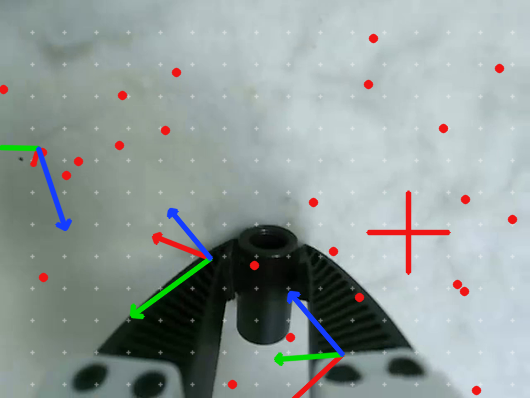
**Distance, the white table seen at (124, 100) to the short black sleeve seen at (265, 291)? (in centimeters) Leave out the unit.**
7.2

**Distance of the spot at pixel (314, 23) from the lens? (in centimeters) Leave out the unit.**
10.8

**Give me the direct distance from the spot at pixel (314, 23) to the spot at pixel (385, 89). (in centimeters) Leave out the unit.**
3.0

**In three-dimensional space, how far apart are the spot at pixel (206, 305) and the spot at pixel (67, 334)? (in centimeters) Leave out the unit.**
7.2

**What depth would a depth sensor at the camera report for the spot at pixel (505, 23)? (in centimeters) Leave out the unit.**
10.8

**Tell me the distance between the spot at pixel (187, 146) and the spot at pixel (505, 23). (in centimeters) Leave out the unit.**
10.2

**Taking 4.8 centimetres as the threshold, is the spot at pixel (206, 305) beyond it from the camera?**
yep

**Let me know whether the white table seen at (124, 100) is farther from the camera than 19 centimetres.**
nope

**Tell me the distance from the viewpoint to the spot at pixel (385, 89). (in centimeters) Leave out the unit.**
11.7

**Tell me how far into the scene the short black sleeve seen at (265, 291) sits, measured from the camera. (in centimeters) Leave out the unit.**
12.1

